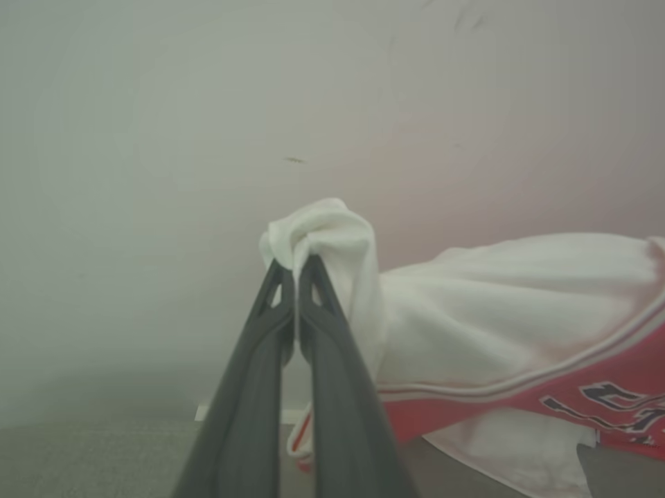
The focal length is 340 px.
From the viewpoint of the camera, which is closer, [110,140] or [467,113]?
[467,113]

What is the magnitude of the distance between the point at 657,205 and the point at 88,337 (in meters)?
0.578

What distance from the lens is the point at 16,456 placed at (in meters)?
0.216

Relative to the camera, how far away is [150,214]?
0.999 ft

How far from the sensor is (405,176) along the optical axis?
0.266 metres

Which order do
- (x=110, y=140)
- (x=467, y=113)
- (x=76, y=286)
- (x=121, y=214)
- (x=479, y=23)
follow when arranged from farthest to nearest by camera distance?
(x=76, y=286) > (x=121, y=214) > (x=110, y=140) > (x=467, y=113) > (x=479, y=23)

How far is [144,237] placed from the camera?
0.319 m

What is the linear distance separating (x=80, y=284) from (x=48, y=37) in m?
0.244

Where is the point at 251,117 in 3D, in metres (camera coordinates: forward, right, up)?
(0.251, -0.062, 0.100)

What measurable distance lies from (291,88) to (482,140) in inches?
5.64

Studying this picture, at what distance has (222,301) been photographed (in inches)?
13.92

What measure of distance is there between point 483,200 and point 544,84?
88mm

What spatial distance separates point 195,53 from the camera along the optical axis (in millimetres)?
229

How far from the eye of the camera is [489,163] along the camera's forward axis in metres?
0.257

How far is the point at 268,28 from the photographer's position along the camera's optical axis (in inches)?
8.59

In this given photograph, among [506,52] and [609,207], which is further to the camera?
[609,207]

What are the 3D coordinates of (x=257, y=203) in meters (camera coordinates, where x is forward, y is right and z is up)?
(0.289, -0.066, 0.040)

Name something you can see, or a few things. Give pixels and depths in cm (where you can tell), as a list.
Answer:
- garment (532, 325)
- pale wall (145, 138): 26.5 cm
